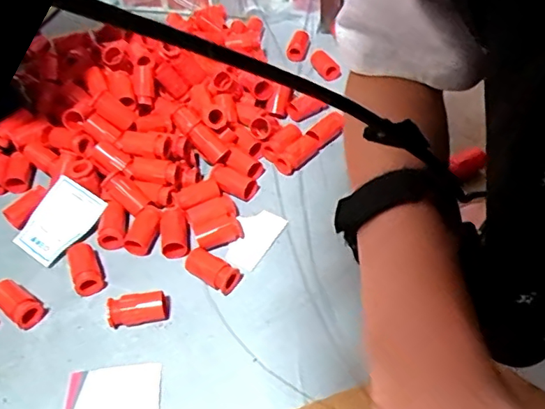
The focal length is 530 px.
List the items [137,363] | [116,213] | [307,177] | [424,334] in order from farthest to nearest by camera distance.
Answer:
1. [307,177]
2. [116,213]
3. [137,363]
4. [424,334]

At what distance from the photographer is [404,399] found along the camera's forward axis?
222mm

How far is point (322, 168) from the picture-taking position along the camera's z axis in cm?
56.3

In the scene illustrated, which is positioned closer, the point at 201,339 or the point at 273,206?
the point at 201,339

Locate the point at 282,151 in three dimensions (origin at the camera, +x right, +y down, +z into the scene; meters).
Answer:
(0.011, -0.056, 0.561)

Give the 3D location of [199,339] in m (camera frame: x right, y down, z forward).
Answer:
(-0.059, 0.109, 0.428)

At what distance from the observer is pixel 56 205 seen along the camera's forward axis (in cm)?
52.3

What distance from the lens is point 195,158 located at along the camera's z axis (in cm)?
56.0

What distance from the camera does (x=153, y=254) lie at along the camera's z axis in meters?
0.496

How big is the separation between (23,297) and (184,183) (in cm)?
17.9

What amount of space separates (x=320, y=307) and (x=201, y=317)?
0.101m

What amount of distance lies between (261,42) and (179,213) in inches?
13.98

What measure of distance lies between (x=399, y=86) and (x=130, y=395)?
0.962 feet

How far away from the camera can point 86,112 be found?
0.557 metres

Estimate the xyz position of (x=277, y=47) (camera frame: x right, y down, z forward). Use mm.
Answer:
(7, -232, 788)

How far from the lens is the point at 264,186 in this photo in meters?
0.549

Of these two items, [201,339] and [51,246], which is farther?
[51,246]

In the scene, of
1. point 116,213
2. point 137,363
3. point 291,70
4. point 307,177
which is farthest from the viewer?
point 291,70

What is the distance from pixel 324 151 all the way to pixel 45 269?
1.001 feet

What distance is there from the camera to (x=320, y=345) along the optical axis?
1.414 ft

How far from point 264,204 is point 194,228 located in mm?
76

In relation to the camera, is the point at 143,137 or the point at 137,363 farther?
the point at 143,137

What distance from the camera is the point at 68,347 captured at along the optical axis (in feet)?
1.422
